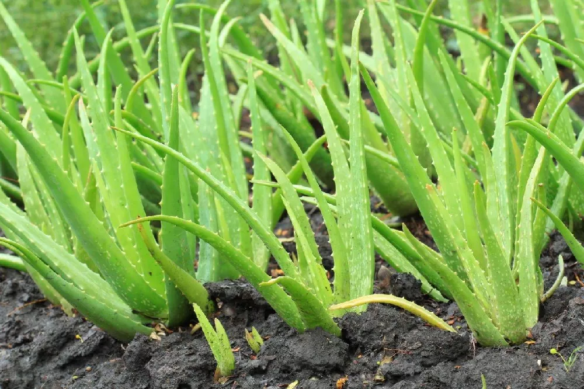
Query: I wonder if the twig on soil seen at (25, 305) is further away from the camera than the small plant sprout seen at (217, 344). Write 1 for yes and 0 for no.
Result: 1
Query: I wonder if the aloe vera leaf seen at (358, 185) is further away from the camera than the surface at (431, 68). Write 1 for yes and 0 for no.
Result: 0
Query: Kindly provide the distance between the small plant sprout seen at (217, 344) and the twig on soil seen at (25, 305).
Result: Straight line: 49.4 centimetres.
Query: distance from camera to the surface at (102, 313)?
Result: I'd estimate 136.7 centimetres.
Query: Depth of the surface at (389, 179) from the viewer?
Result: It's 162.3 centimetres away.
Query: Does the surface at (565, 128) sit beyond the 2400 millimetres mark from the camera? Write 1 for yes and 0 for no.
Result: 0
